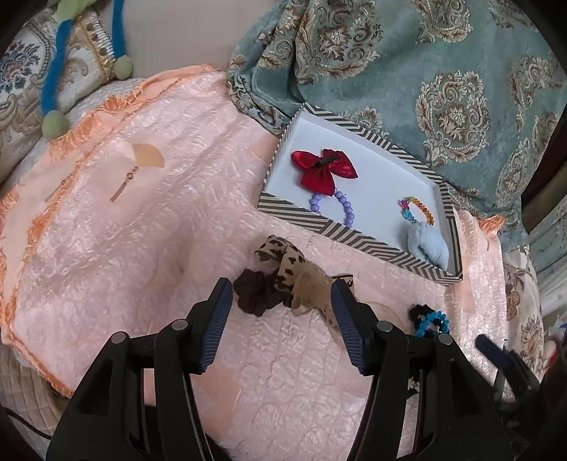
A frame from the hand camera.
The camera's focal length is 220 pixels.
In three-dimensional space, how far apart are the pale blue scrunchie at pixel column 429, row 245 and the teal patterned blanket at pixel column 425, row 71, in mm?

My estimate is 346 millimetres.

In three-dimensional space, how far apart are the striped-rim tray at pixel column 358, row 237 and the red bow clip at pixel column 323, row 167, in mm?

My estimate is 109 millimetres.

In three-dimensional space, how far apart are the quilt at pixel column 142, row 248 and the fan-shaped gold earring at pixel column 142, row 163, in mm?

My estimate is 145 millimetres.

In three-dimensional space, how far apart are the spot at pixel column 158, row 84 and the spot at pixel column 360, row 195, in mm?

My estimate is 445 millimetres.

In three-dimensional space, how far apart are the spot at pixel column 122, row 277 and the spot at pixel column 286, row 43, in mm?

My estimate is 414 millimetres.

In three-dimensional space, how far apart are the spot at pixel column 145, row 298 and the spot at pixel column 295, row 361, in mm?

My estimate is 141 millimetres.

